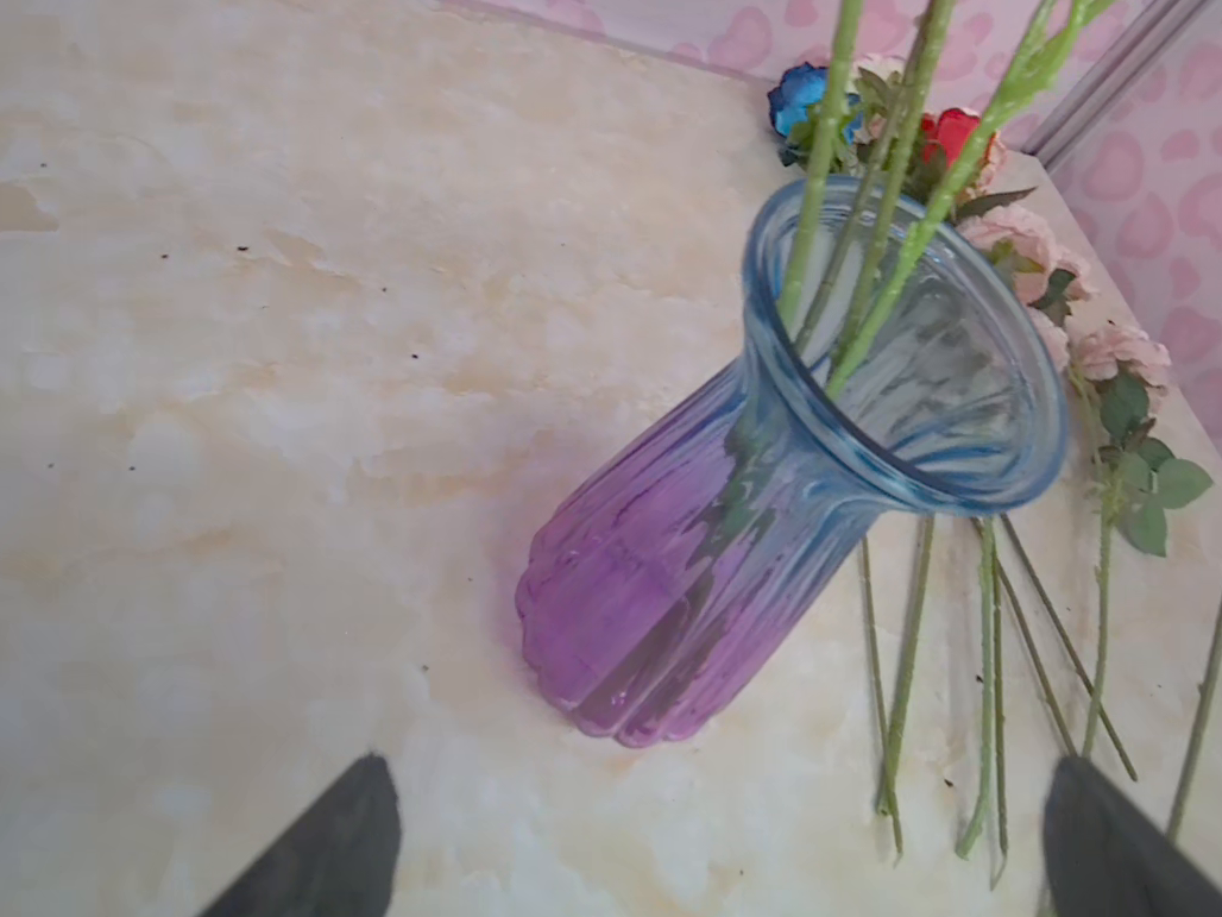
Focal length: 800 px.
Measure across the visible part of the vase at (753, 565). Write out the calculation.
Physical span ≈ 21.7 cm
Edge pixels: (630, 744), (974, 248)
Span in pixels = √((974 − 630)² + (744 − 248)²) = 604 px
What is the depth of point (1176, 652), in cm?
52.8
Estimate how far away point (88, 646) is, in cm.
27.4
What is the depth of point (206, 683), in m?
0.283
